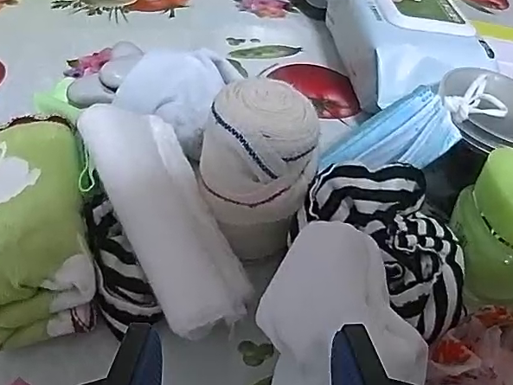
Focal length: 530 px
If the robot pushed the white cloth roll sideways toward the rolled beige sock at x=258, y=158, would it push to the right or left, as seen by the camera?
Right.
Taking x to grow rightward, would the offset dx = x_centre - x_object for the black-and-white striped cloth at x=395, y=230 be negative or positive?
Negative.
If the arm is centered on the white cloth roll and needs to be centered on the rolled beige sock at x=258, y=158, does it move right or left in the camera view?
Right.
